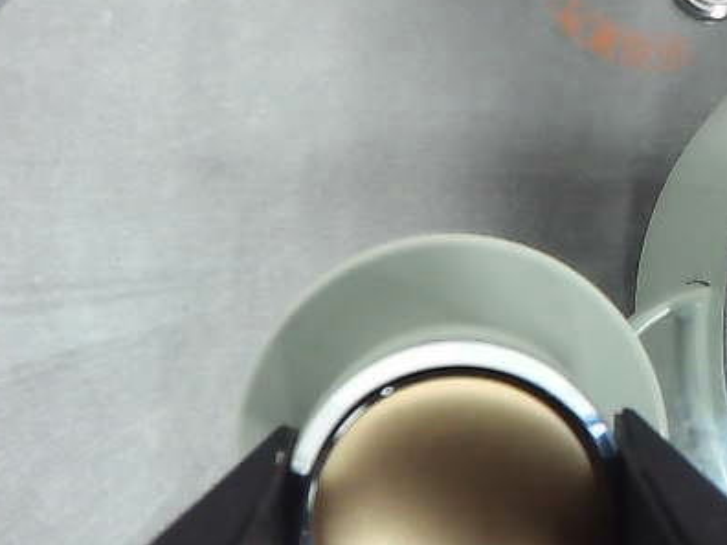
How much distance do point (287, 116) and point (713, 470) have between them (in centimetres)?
24.5

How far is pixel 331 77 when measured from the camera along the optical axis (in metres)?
0.391

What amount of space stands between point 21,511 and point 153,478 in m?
0.062

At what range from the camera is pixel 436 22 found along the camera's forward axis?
0.383 meters

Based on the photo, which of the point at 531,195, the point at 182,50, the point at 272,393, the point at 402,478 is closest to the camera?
the point at 402,478

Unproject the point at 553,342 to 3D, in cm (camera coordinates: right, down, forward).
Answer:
(2.8, 1.0, 12.0)

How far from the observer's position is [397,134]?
386 millimetres

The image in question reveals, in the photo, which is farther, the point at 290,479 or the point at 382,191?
the point at 382,191

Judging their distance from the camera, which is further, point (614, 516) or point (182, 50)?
point (182, 50)

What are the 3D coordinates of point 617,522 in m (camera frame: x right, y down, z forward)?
(0.033, 0.033, 0.108)

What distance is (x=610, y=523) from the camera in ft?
0.348

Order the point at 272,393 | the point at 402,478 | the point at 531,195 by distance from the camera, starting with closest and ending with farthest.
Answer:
the point at 402,478 → the point at 272,393 → the point at 531,195

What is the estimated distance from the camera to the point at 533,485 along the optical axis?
10.5cm

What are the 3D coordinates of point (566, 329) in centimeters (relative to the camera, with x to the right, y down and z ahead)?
(3.0, 0.9, 12.3)

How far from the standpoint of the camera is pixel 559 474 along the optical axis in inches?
4.10

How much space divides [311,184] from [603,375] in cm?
28.2

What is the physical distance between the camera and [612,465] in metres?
0.107

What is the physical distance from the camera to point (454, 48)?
0.382m

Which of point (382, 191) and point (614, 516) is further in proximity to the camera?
point (382, 191)

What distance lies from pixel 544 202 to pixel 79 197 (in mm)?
216

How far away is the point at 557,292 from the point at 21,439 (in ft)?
1.143

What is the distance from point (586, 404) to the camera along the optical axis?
0.350ft
